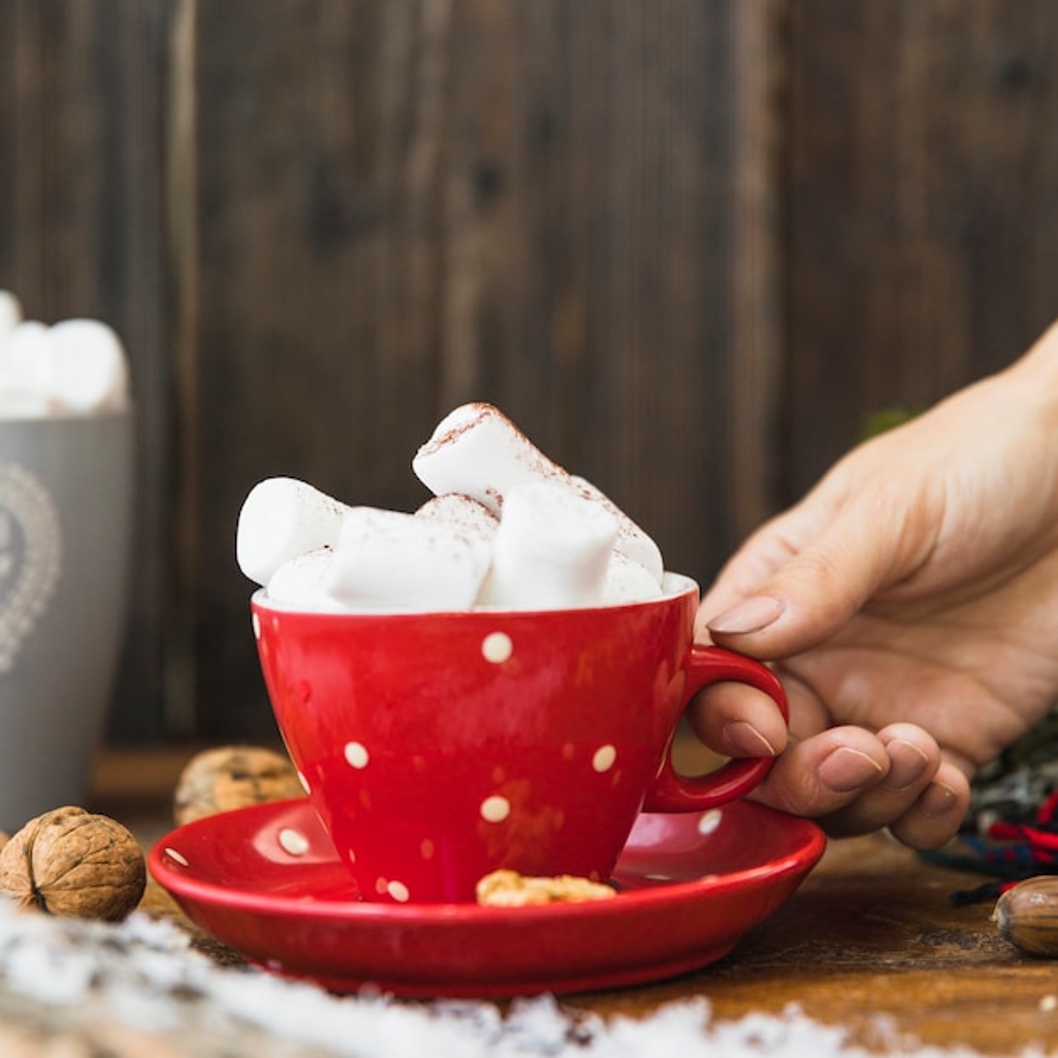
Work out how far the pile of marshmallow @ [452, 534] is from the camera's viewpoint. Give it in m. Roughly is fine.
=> 0.51 m.
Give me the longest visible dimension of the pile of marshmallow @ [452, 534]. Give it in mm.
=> 87 mm.
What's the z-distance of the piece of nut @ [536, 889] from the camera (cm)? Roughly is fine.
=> 52 cm.
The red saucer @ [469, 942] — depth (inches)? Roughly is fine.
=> 19 in.
